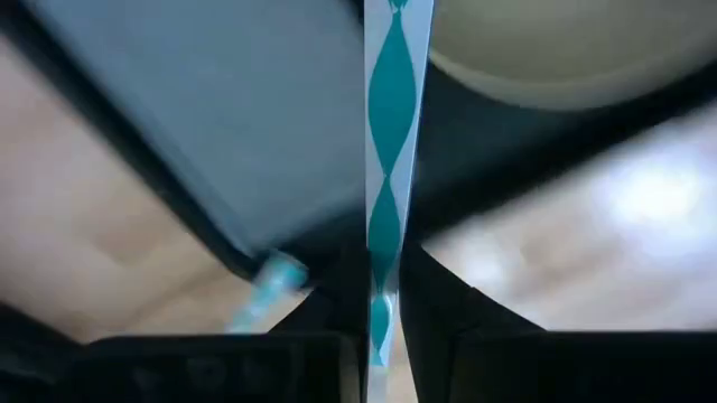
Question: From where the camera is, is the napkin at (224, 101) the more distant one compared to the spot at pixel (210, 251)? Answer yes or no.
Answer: No.

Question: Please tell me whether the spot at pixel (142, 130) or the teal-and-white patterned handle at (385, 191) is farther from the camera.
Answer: The spot at pixel (142, 130) is the farther one.

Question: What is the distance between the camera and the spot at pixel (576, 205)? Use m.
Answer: Roughly 0.288m from the viewpoint.

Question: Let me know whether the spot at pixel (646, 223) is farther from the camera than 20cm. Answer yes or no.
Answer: Yes.

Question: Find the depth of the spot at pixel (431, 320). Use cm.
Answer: 6.9cm, roughly.

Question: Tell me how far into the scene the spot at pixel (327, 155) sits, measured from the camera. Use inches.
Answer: Somewhere near 9.4in.

